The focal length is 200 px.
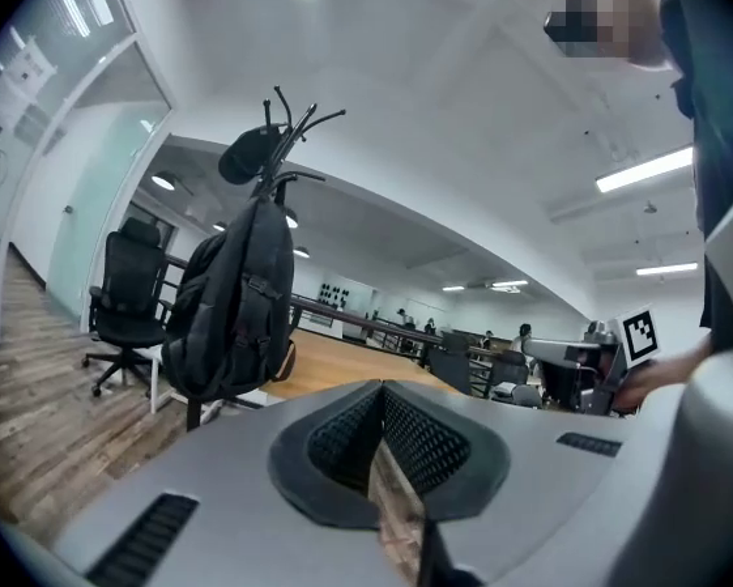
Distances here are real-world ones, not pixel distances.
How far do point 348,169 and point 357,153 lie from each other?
244mm

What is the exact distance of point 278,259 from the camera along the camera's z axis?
1.613 ft

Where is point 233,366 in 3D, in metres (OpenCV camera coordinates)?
(-0.301, 0.166, 0.393)

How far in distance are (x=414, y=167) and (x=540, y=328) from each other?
485.0cm

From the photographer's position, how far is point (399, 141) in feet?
6.170

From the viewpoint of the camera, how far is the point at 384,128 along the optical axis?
6.057 ft

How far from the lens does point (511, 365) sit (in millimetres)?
1994

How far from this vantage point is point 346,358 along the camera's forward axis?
118.3 cm

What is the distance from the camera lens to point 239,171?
1.676ft

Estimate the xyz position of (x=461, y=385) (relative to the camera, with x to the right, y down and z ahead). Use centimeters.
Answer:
(81.6, 81.0, 152.5)

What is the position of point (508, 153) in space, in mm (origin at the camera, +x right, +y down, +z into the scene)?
(1969, -1958, 1973)

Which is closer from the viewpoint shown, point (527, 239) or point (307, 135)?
point (307, 135)

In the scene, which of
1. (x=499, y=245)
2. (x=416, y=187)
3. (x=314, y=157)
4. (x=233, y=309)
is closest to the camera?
(x=233, y=309)

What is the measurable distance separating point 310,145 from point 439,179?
1457 millimetres

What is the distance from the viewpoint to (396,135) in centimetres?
188.1

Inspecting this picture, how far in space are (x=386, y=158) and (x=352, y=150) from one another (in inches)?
14.50

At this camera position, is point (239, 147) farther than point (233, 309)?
Yes

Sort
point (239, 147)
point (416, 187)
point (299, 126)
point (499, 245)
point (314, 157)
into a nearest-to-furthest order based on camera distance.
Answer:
point (239, 147)
point (299, 126)
point (314, 157)
point (416, 187)
point (499, 245)

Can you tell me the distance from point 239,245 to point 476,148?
3.123 meters

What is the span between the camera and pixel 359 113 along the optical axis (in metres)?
1.782

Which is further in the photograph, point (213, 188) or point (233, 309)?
point (213, 188)

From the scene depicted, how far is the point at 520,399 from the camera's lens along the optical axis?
4.280 ft

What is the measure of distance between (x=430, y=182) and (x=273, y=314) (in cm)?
215.7
